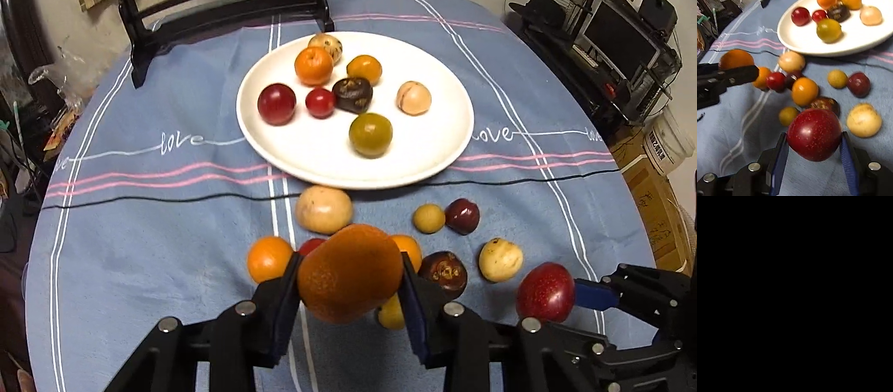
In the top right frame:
The true width of the red fruit at (814, 134) is 36 mm.
